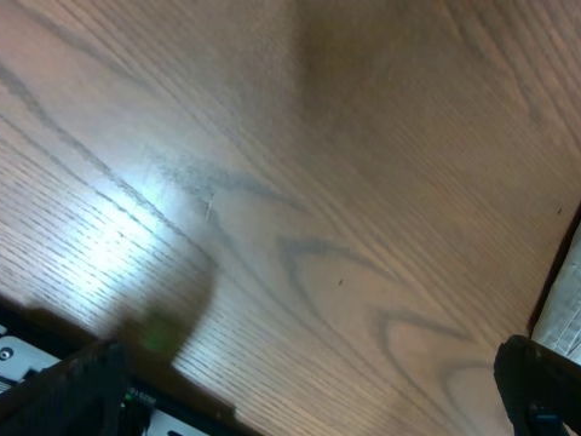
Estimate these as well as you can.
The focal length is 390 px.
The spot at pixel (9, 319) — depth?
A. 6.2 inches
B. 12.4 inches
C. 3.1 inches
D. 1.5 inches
B

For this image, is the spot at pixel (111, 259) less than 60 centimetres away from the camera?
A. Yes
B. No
A

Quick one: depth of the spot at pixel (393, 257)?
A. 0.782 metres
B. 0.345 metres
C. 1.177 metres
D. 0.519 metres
B

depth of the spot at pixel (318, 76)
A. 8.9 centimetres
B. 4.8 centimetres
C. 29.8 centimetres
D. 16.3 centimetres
C

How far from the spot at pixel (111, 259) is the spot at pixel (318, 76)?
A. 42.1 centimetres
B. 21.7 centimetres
B

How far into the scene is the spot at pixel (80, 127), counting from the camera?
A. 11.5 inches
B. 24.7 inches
A

